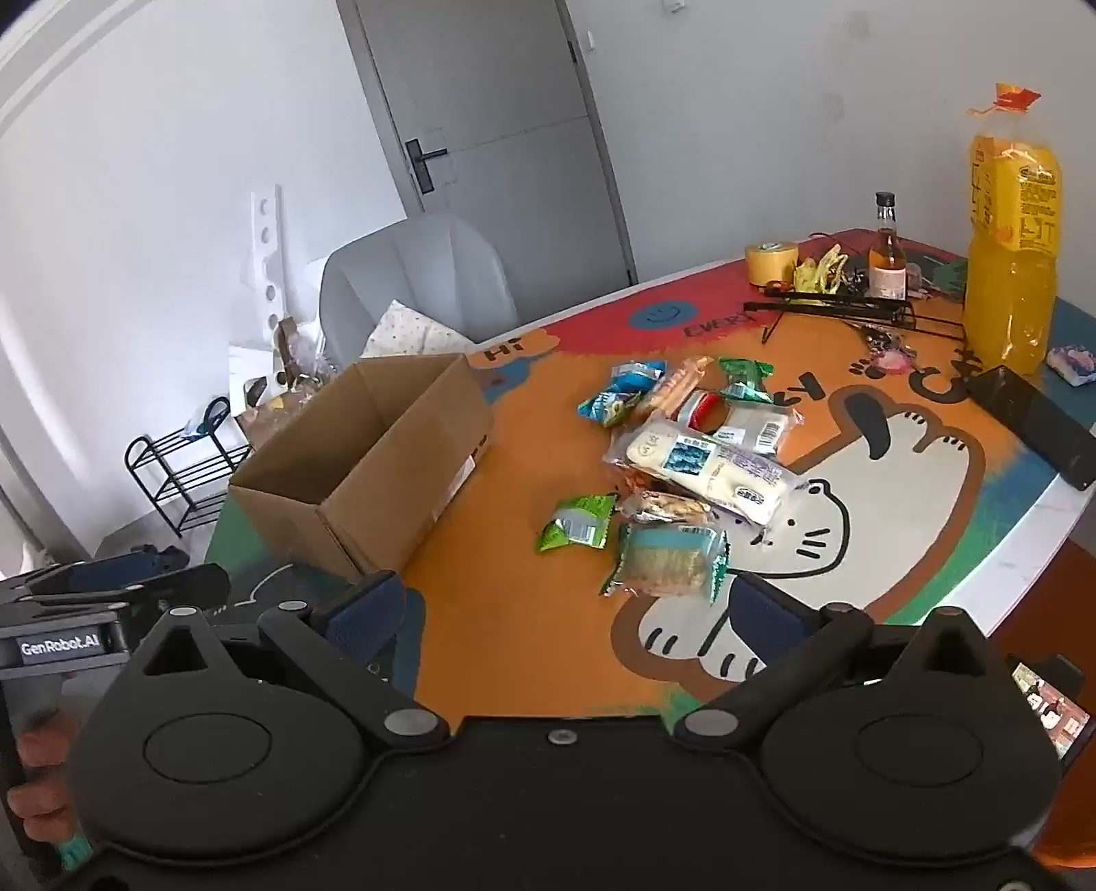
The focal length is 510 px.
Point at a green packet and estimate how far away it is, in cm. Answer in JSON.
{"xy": [580, 521], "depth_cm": 35.9}
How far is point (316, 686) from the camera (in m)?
0.061
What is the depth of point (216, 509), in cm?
200.1
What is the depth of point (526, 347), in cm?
68.9
